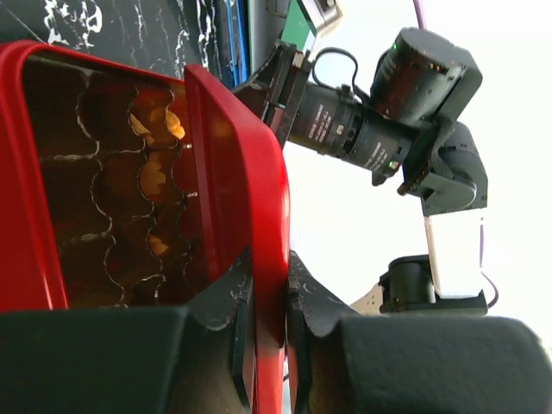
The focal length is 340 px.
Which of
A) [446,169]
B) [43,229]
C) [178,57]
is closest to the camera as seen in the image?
[43,229]

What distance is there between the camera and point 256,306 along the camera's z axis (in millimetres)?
106

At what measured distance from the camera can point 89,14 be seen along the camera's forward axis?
0.780 feet

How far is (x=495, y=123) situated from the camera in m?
0.75

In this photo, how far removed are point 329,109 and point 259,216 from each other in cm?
21.5

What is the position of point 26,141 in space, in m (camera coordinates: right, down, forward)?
(-0.094, -0.026, 0.125)

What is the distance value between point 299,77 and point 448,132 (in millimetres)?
132

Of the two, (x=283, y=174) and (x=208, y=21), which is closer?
(x=283, y=174)

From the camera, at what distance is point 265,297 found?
10.6 cm

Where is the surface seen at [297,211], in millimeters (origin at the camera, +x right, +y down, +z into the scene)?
(56, 5, 948)

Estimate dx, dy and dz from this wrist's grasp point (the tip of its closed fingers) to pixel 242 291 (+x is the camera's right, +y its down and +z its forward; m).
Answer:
(-0.008, 0.003, -0.057)

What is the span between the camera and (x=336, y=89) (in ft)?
0.98

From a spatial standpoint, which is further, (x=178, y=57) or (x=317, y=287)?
(x=178, y=57)

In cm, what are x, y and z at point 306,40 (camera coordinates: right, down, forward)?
(4.6, -26.7, 52.8)

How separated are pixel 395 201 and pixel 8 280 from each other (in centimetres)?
85.8

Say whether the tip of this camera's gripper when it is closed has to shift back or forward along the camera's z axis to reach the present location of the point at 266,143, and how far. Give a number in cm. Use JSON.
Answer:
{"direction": "back", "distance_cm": 4.3}

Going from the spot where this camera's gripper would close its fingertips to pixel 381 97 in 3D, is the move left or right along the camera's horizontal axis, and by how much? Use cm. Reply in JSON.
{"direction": "right", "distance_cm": 8.6}

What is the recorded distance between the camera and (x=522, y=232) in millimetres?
807

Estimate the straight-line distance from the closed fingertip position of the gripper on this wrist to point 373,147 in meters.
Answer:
0.18

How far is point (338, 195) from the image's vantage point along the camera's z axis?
907 mm

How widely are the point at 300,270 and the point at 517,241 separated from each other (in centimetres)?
91.6

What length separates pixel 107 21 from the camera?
256 mm

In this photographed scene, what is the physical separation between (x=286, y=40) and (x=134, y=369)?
0.56 metres

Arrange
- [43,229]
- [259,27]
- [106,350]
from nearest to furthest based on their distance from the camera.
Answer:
[106,350] < [43,229] < [259,27]

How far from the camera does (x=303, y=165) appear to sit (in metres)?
0.90

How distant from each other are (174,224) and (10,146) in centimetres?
16.2

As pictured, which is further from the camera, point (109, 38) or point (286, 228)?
point (109, 38)
